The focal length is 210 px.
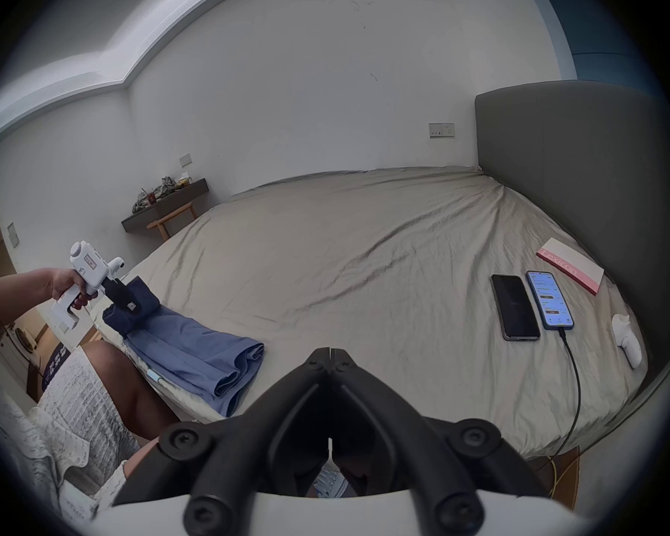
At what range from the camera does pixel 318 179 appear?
1362 millimetres

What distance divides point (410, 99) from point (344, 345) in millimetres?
1429

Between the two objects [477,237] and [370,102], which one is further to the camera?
[370,102]

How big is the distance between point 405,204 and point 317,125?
960mm

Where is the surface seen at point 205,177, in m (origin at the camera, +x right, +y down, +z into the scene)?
(-1.213, -0.846, 1.615)

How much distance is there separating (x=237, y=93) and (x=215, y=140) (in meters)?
0.450

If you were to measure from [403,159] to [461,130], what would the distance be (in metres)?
0.459

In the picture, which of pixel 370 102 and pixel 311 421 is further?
pixel 370 102

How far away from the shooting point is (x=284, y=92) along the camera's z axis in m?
1.098

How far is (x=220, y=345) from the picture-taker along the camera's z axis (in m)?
0.323

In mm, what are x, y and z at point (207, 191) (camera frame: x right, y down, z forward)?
(-1206, -724, 1684)

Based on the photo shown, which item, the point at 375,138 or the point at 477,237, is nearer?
the point at 477,237

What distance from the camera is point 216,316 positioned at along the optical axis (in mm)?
425

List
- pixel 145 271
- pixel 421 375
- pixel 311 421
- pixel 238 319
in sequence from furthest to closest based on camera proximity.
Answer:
pixel 145 271 > pixel 238 319 > pixel 421 375 > pixel 311 421

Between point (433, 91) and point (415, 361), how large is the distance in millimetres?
1477

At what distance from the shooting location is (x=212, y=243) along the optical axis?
31.45 inches

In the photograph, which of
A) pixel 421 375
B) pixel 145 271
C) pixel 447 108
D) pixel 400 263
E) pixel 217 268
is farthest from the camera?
pixel 447 108

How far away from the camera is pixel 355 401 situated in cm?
6.5

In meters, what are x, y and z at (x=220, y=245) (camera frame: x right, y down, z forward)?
(-0.455, -0.088, 0.757)

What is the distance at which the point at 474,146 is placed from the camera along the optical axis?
1052mm

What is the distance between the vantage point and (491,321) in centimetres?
28.9

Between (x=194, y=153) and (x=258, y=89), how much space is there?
0.877m

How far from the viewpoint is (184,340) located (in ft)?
1.109
